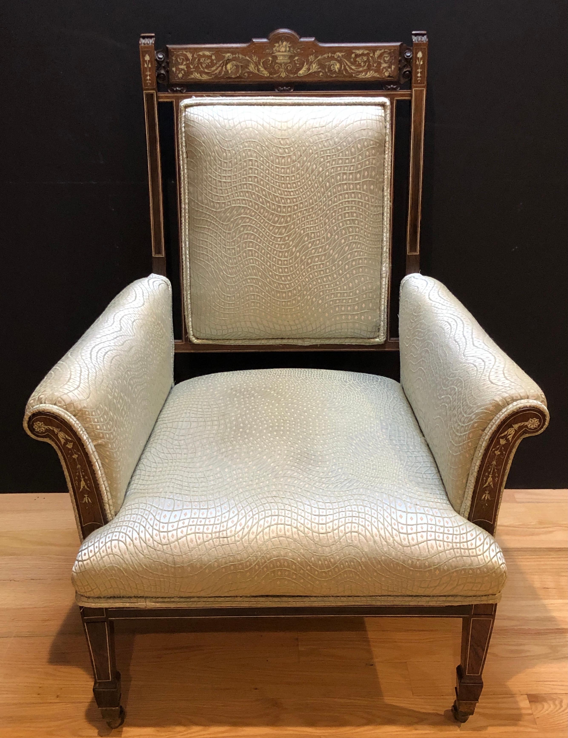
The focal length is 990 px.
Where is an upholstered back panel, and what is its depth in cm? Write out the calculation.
Location: (285, 218)
Edges: (283, 96), (289, 342)
Size in pixels = sqrt((289 - 283)^2 + (342 - 96)^2) = 246 px
Physical size ≈ 41.6 cm
Distance from the camera = focal length * physical size / size in pixels = 990 * 41.6 / 246 = 167.4 cm
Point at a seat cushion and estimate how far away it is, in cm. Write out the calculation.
Location: (289, 499)
Edges: (126, 499), (495, 543)
Size in pixels = sqrt((495 - 126)^2 + (543 - 499)^2) = 372 px
Physical size ≈ 51.6 cm
Distance from the camera = focal length * physical size / size in pixels = 990 * 51.6 / 372 = 137.3 cm
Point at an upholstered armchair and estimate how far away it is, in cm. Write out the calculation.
Location: (288, 429)
Edges: (278, 37), (288, 610)
Size in pixels = sqrt((288 - 278)^2 + (610 - 37)^2) = 573 px
Physical size ≈ 85.1 cm
Distance from the camera = focal length * physical size / size in pixels = 990 * 85.1 / 573 = 147.0 cm
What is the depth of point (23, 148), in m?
1.808
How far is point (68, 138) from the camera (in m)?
1.803
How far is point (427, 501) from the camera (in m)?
1.386
